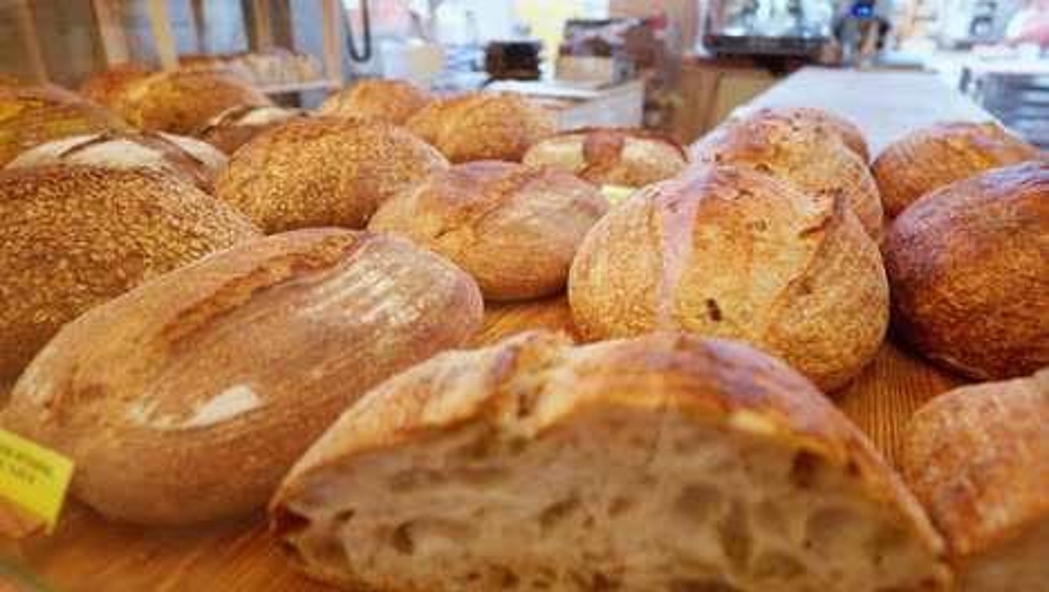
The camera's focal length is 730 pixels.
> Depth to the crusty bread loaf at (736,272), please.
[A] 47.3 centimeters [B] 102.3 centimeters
A
